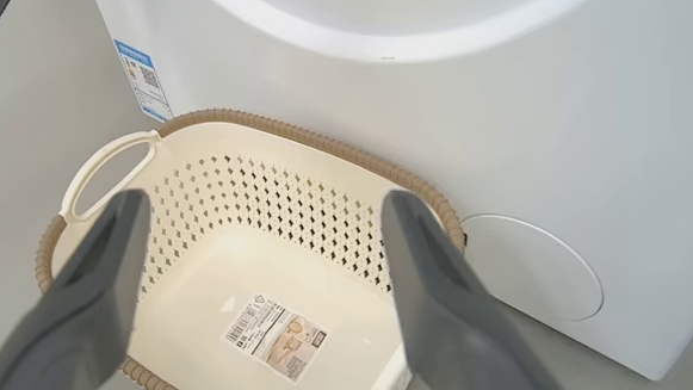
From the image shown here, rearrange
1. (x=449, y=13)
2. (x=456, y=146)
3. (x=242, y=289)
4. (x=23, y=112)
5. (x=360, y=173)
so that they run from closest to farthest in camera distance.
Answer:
1. (x=449, y=13)
2. (x=456, y=146)
3. (x=360, y=173)
4. (x=242, y=289)
5. (x=23, y=112)

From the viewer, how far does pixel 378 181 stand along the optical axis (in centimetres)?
45.8

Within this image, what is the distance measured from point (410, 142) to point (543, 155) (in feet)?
0.310

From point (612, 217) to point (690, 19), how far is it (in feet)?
0.444

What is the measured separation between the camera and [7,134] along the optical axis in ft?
2.308

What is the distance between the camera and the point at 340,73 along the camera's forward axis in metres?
0.419

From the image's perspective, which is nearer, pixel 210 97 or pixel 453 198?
pixel 453 198

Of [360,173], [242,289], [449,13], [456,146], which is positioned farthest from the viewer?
[242,289]

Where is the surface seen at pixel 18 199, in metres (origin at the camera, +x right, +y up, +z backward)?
(-0.375, -0.010, -0.628)

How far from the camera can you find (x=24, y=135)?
699mm

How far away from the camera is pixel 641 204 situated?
347 mm

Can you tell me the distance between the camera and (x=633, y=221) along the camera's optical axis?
35.9cm

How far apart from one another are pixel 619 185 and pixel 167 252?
372mm

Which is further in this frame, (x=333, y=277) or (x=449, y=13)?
(x=333, y=277)

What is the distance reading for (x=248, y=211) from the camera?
56.6 centimetres

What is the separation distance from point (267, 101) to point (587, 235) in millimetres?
258

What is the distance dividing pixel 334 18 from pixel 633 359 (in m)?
0.305

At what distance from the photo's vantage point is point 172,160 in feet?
1.664

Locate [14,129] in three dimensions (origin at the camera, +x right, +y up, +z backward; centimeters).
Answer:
(-43.6, 8.1, -71.2)

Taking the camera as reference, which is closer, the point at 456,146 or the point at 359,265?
the point at 456,146

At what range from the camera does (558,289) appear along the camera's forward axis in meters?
0.441

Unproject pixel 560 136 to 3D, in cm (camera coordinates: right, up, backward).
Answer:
(11.6, 3.3, -34.6)

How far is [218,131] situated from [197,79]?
2.85 inches
